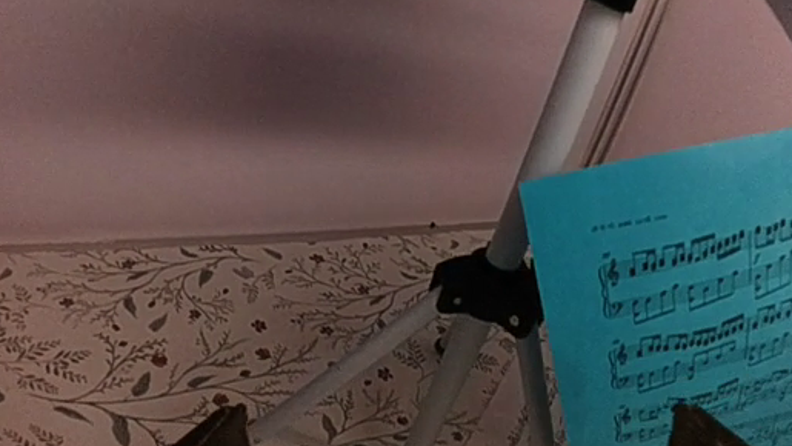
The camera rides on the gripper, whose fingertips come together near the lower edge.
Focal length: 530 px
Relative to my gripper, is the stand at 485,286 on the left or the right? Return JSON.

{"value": "right"}

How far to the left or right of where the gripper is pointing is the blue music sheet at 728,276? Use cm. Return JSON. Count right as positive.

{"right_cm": 10.5}

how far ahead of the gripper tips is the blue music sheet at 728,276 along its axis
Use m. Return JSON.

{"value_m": 0.089}

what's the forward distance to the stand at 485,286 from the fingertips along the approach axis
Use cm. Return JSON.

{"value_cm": 14.9}

